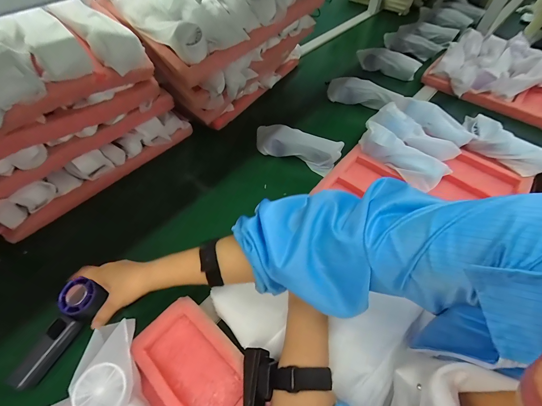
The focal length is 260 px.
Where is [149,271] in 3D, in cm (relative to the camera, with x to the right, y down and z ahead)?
(-17.1, 9.7, 36.1)

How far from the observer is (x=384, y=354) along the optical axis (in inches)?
13.52

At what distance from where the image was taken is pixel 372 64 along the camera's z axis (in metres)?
0.845

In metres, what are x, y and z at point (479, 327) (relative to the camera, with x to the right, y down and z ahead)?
(0.184, 0.110, 0.225)

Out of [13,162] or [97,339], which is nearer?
[97,339]

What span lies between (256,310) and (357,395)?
0.554 ft

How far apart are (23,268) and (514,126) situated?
1.297 m

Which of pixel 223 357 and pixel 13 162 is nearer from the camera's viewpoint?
pixel 223 357

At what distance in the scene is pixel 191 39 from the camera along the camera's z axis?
47.2 centimetres

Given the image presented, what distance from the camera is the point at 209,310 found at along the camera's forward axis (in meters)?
0.409

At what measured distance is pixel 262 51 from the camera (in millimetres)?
637

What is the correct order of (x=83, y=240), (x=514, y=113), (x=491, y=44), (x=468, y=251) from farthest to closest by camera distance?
(x=491, y=44) → (x=514, y=113) → (x=83, y=240) → (x=468, y=251)

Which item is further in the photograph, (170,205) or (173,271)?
(170,205)

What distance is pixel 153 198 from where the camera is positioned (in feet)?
2.328

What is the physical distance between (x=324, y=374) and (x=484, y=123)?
0.630m

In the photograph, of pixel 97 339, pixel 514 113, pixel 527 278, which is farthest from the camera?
pixel 514 113

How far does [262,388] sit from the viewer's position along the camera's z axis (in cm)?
30.0

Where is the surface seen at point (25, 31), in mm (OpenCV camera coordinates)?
(-366, -256, 380)

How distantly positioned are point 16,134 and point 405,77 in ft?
3.282

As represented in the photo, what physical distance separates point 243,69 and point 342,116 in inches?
14.17

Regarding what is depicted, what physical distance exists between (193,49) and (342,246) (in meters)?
0.456

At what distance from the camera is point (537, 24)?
3.427ft

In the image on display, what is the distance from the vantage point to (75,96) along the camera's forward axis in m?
0.439
